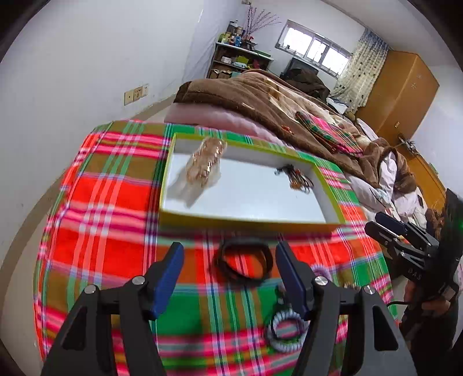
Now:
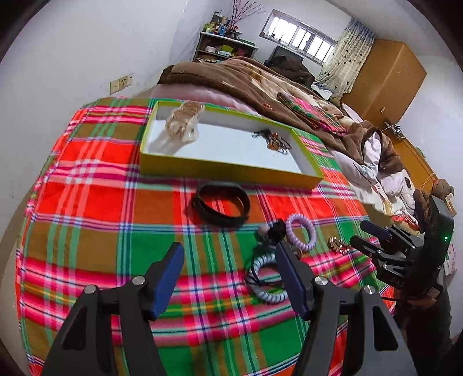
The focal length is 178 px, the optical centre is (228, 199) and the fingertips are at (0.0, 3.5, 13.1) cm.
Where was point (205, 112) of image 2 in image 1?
[226, 147]
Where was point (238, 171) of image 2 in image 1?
[263, 225]
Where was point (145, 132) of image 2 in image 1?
[164, 175]
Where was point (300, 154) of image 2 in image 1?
[323, 194]
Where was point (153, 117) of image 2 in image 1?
[171, 154]
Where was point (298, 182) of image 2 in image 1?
[319, 229]
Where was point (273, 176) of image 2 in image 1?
[296, 227]
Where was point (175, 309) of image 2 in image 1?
[199, 361]
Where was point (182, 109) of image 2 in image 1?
[202, 150]
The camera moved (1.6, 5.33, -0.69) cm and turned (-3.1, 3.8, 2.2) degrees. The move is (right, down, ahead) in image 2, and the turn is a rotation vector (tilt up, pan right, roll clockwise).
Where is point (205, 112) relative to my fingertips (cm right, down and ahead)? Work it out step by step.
In image 1: (226, 147)
Lens distortion: too large to triangulate
Depth ≈ 29.3 cm
Right of the camera ≈ -4.2 cm
Down from the camera ≈ -15.7 cm
Offset = (right, down, depth) - fingertips = (-4.2, -15.7, 29.3) - (0.0, 3.5, 13.1) = (-4.2, -19.2, 16.2) cm
Is that point where the fingertips would close? no
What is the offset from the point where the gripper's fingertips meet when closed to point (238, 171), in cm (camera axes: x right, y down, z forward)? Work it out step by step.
In image 1: (263, 225)
Lens distortion: small
Corrected for the turn = (263, 225) rotated by (3.1, -3.8, -2.2) degrees = (251, 214)
Disparity in y = 214 - 171 = 43 px
Pixels from centre = 214 - 199 = 15 px
Depth = (focal length · move down - pixels from centre · move ahead) / disparity = (178 · 5.33 - 15 · (-0.69)) / 43 = (948.74 - (-10.35)) / 43 = 959.09 / 43 = 22.3 cm
Right of the camera = (x - centre x) · depth / focal length = (238 - 228) · 22.3 / 178 = 1.3 cm
Down from the camera = (y - centre y) · depth / focal length = (171 - 199) · 22.3 / 178 = -3.5 cm
Offset = (right, down, depth) - fingertips = (1.3, -3.5, 22.3) - (0.0, 3.5, 13.1) = (1.3, -7.0, 9.2) cm
Is that point where the fingertips would close? no
